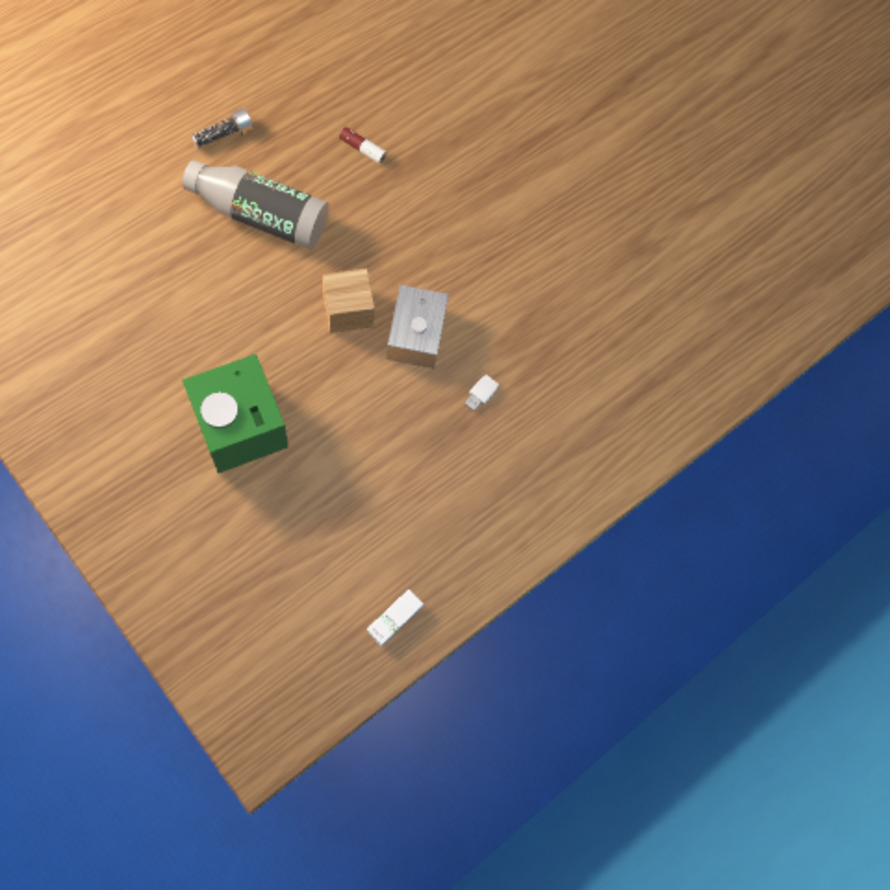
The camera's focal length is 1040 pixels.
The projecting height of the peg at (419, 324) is 0.3 inches.
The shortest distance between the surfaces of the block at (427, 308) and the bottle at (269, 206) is 3.8 inches.
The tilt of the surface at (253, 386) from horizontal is 0°.
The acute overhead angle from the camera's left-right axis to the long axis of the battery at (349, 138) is 34°.
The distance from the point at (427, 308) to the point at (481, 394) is 3.8 inches.
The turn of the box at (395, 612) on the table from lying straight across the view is 45°.
